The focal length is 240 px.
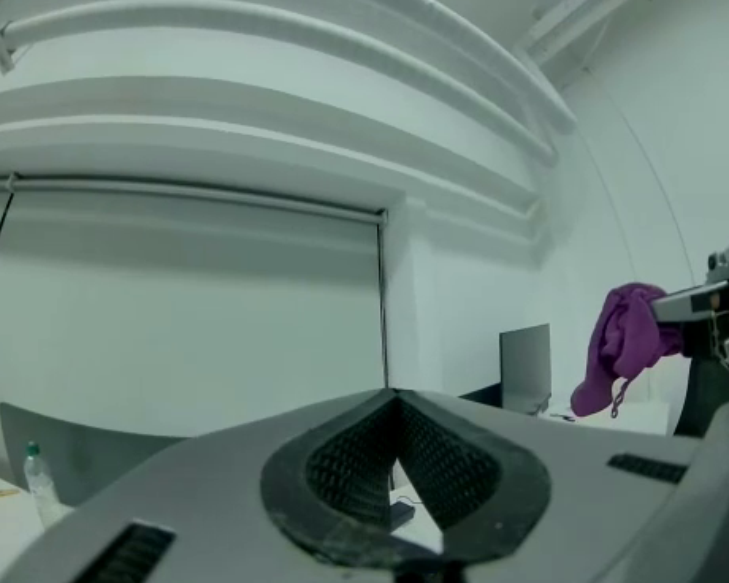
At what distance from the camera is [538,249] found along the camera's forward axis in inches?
50.13

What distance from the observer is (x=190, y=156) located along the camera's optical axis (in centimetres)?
64.1

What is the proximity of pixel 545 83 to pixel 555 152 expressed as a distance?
0.394 metres

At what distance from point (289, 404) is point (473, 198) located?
125.0cm

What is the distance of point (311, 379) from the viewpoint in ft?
2.759

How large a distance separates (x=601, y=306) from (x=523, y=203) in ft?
2.675

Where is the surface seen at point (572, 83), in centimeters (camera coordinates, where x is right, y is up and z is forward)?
(146.3, 151.1, 95.3)

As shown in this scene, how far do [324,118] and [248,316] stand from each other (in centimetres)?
76.5

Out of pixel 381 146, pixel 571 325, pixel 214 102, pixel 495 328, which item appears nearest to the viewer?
pixel 214 102

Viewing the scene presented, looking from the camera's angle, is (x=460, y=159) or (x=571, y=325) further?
(x=571, y=325)

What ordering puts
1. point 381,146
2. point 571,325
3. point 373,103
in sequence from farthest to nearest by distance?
1. point 571,325
2. point 381,146
3. point 373,103

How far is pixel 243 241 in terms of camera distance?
83.7 cm

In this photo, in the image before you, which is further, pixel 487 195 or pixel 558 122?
pixel 487 195

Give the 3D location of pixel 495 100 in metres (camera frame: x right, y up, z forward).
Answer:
(0.946, 1.440, 1.303)

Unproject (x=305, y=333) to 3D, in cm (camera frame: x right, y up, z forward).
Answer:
(-21.6, -15.3, 86.5)

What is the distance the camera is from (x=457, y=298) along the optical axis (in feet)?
3.067

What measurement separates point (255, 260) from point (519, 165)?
62.07 inches

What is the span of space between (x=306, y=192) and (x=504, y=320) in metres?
1.070

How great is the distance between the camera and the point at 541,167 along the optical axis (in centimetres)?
125.3

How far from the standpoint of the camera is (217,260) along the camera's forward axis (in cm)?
79.1

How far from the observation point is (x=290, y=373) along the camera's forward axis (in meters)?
0.819

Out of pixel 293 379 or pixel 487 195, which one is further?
pixel 487 195

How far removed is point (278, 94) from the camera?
2.139ft
